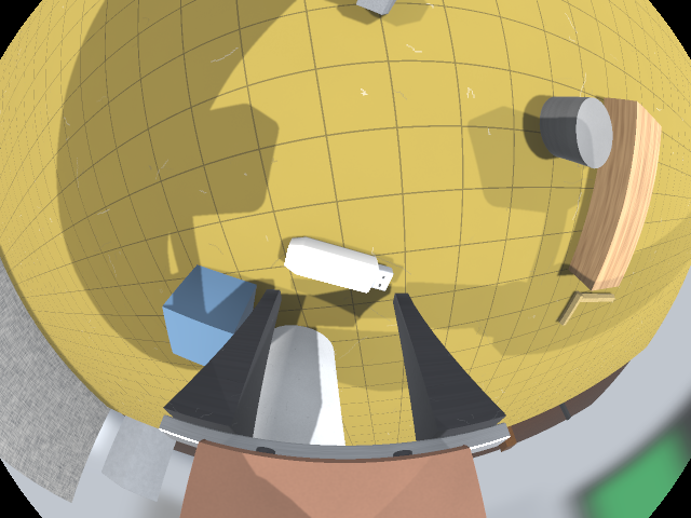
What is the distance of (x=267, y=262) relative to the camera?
0.121m

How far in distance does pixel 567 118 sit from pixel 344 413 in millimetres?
267

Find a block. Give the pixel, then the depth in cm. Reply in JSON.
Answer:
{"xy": [206, 313], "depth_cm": 9.8}

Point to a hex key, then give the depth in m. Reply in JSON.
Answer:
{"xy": [582, 298], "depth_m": 0.129}

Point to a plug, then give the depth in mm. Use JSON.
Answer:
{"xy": [336, 264], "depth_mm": 107}

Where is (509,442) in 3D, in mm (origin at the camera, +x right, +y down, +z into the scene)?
(1374, 1546, 1352)

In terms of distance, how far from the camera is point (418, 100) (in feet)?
0.274

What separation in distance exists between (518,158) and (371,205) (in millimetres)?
77

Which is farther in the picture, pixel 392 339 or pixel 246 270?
pixel 392 339

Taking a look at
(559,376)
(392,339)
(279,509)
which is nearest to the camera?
(279,509)

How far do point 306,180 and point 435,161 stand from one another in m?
0.056

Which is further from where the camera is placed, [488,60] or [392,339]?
[392,339]

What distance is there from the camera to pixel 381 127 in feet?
0.295

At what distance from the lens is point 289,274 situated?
0.409ft

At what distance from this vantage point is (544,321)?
148mm

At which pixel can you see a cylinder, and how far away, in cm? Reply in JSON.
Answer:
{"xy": [577, 130], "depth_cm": 6.0}

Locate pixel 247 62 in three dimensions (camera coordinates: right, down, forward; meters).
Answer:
(-0.040, -0.081, 0.074)

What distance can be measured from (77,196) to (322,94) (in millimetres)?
180

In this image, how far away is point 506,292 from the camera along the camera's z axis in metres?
0.132

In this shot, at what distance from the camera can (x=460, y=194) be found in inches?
4.06

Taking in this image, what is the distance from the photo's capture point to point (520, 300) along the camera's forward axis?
0.135 meters

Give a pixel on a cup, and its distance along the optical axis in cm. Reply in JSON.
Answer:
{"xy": [300, 390], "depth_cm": 10.1}
